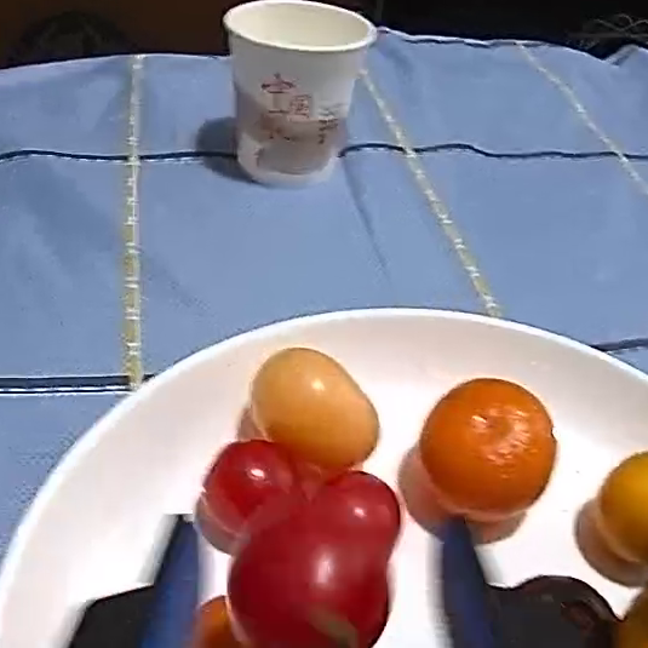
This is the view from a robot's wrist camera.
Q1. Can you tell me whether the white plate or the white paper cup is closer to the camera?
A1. the white plate

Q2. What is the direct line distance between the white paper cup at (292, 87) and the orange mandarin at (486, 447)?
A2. around 8.0 inches

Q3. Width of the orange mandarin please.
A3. around 1.7 inches

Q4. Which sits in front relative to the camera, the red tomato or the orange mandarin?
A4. the red tomato

